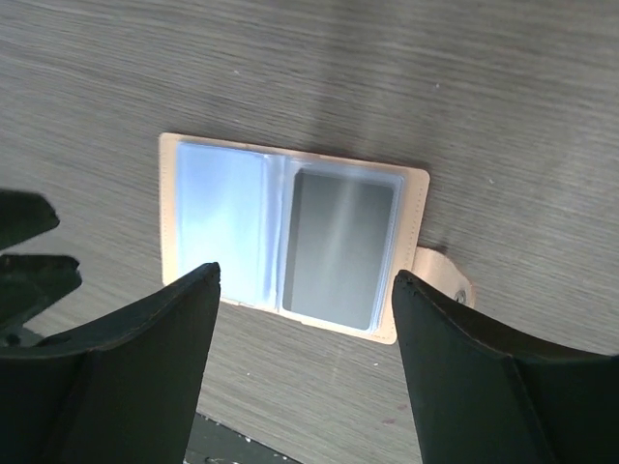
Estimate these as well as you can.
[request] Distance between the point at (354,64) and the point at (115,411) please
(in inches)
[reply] 6.9 in
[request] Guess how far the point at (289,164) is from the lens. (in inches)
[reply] 8.2 in
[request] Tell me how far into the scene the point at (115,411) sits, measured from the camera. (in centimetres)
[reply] 7.3 cm
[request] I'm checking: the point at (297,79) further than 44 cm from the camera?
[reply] no
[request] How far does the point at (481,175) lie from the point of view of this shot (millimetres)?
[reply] 185 mm
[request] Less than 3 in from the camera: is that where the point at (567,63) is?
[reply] no
